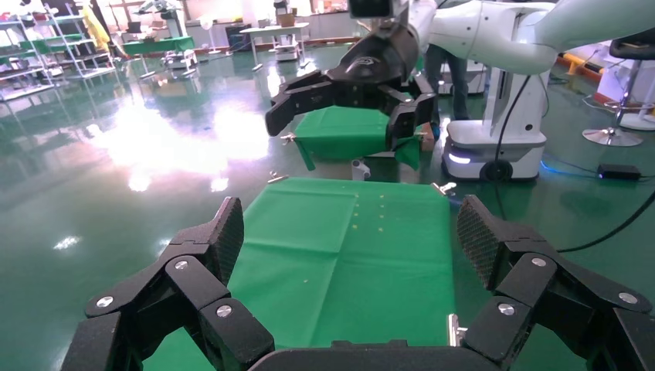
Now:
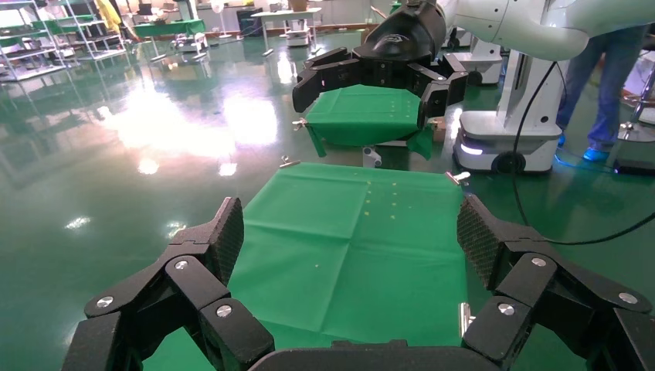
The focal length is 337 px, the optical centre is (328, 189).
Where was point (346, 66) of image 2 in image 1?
[319, 89]
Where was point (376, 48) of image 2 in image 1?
[348, 70]
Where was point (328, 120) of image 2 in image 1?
[317, 134]
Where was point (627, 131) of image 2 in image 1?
[609, 137]
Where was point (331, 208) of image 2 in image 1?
[320, 222]
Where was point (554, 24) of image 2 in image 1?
[524, 40]
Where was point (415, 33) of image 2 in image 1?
[386, 55]
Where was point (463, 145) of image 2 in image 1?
[451, 155]
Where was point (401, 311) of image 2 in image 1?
[390, 324]
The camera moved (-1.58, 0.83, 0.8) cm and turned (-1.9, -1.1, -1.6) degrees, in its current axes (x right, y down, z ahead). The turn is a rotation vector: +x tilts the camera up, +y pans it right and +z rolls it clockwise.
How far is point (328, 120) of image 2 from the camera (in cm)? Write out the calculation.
In image 1: (317, 134)
Lens distortion: small
Corrected for the turn = (317, 134) rotated by (1.9, 1.1, 1.6) degrees = (325, 122)
Shift in x = 325 - 328 = -3 px, too small to triangulate
Depth by eye ≈ 145.0 cm
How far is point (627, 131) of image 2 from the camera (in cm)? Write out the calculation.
In image 1: (609, 137)
Lens distortion: small
Corrected for the turn = (609, 137) rotated by (1.9, 1.1, 1.6) degrees = (623, 133)
Shift in x = 623 - 627 = -4 px, too small to triangulate
Depth by eye ≈ 229.7 cm
